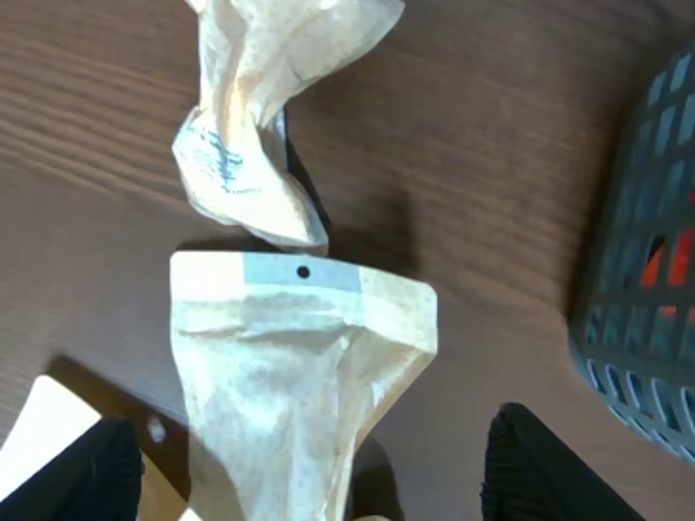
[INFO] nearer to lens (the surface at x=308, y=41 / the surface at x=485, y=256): the surface at x=308, y=41
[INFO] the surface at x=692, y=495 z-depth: 40.7 centimetres
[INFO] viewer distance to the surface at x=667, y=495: 40.5 centimetres
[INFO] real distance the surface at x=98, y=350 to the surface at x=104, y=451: 29.9 centimetres
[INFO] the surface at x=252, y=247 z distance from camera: 37.4 centimetres
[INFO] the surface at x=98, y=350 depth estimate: 35.9 centimetres
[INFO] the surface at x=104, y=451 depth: 8.4 centimetres
